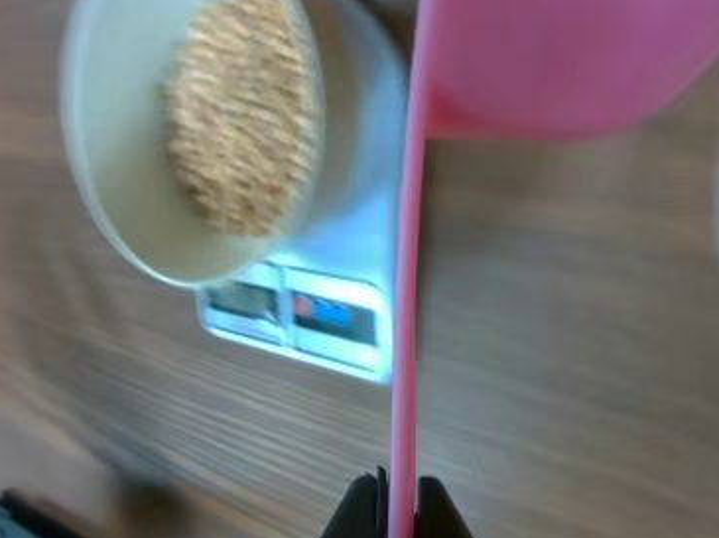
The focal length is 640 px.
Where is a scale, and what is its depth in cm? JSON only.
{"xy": [302, 306], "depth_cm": 38.5}
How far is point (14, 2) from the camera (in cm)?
52.1
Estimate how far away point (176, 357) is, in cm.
48.6
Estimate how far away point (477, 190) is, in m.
0.335
